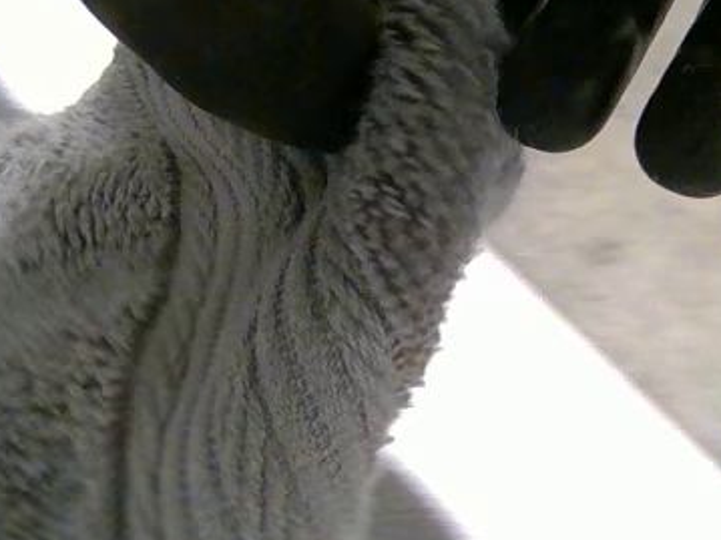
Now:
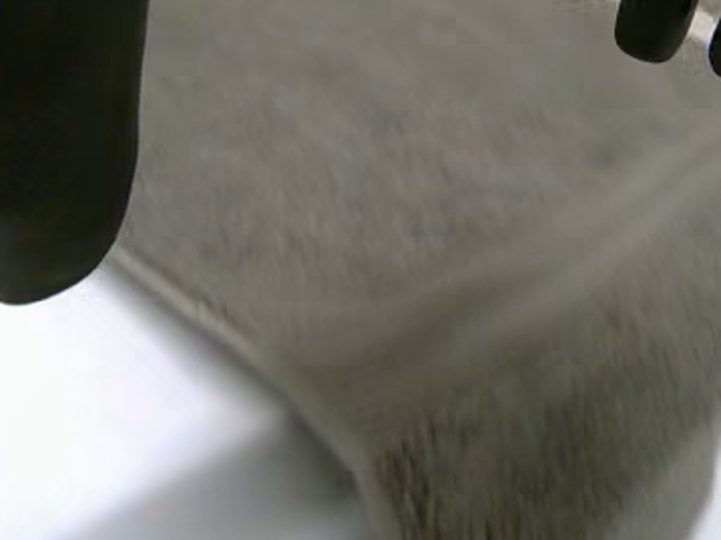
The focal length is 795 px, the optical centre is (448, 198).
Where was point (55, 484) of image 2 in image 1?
out of view
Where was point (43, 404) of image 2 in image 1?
out of view
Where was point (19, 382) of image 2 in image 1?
out of view
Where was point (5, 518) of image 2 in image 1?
out of view
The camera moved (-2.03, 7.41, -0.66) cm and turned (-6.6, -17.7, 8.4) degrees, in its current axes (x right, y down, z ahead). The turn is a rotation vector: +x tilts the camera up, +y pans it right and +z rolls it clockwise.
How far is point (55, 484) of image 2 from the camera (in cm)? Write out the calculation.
In image 1: out of view, so can't triangulate
Depth by eye ≈ 23.8 cm
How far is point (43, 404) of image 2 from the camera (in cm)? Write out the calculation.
In image 1: out of view, so can't triangulate
Depth by eye ≈ 25.4 cm
